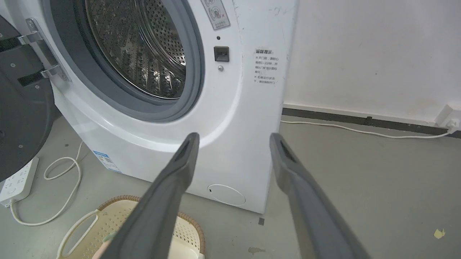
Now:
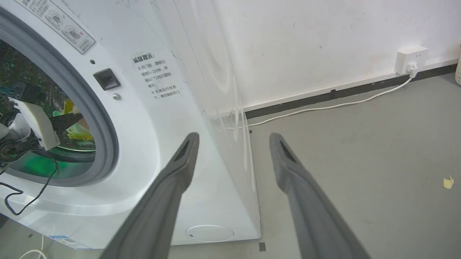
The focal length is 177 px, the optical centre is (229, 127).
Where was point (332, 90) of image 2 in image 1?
[369, 116]
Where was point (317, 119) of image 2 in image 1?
[344, 137]
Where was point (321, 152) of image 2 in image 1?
[336, 167]
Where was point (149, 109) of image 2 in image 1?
[244, 87]
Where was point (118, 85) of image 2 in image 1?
[227, 60]
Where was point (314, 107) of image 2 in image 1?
[345, 125]
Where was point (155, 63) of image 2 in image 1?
[270, 58]
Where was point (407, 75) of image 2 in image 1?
[445, 129]
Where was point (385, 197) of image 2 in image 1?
[378, 224]
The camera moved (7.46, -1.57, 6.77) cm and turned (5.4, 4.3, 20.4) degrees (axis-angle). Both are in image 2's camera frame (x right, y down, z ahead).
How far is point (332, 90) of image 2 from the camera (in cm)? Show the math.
Same point in image 1: (369, 116)
Lens distortion: small
Without the rotation = (369, 116) rotated by (-5.4, -4.3, -20.4) degrees = (338, 90)
Disparity in x = 338 - 332 = 6 px, too small to triangulate
Depth by eye: about 74.3 cm
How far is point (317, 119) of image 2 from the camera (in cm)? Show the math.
Same point in image 1: (344, 137)
Lens distortion: small
Without the rotation = (344, 137) rotated by (-5.4, -4.3, -20.4) degrees = (325, 116)
Disparity in x = 325 - 317 = 8 px, too small to triangulate
Depth by eye: about 72.5 cm
